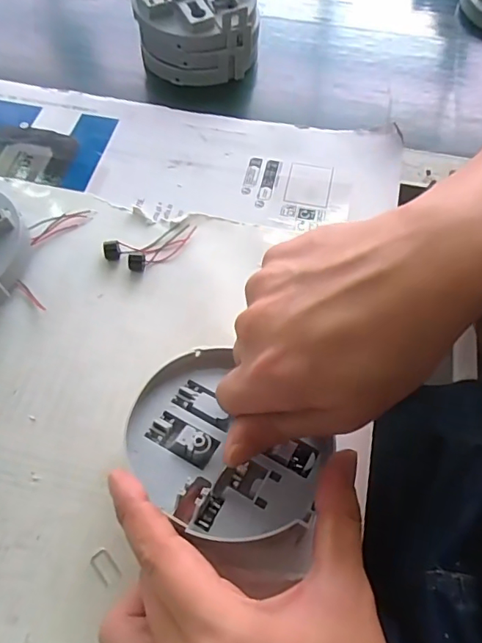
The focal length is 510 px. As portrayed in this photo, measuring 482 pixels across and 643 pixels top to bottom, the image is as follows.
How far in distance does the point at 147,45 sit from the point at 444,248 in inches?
13.88

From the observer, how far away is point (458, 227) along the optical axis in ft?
0.691

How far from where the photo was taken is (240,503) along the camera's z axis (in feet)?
0.793

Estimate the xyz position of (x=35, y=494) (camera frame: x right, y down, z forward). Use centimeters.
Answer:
(-10.9, 9.1, 26.7)

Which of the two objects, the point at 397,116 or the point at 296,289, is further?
the point at 397,116

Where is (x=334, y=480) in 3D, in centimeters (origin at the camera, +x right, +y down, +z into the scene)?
(4.3, 7.3, 23.4)

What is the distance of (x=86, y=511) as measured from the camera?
263mm

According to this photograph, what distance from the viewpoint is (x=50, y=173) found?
38.2cm

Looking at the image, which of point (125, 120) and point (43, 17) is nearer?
point (125, 120)

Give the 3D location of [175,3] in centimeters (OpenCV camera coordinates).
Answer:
(-5.3, -25.5, 41.8)

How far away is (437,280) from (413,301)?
0.012 metres

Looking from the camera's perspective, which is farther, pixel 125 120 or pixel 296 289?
pixel 125 120

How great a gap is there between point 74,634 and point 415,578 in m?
0.239

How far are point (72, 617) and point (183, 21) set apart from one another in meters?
0.420

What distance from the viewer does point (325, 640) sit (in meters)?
0.186

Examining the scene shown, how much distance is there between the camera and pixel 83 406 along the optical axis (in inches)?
11.46

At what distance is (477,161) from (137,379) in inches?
8.32

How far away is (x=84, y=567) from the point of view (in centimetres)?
25.0

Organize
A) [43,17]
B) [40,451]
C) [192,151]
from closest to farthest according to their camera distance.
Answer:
1. [40,451]
2. [192,151]
3. [43,17]

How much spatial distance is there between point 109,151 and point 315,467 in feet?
0.916

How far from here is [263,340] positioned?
0.704ft

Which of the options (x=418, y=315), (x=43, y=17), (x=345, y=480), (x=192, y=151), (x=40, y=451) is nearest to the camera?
(x=418, y=315)

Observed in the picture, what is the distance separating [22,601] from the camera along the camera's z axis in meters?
0.243
